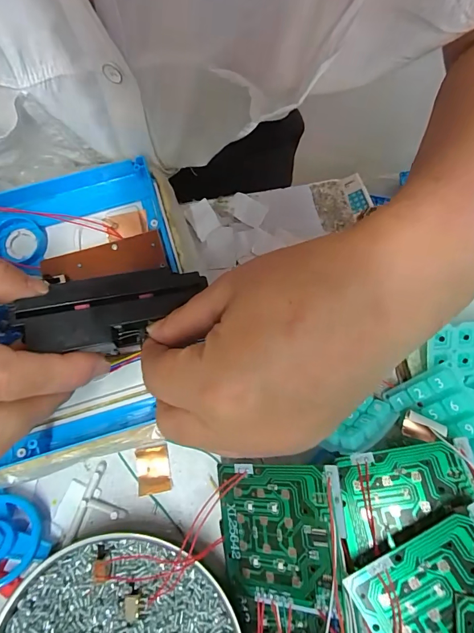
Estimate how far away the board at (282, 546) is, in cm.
20.5
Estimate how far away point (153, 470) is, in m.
0.24
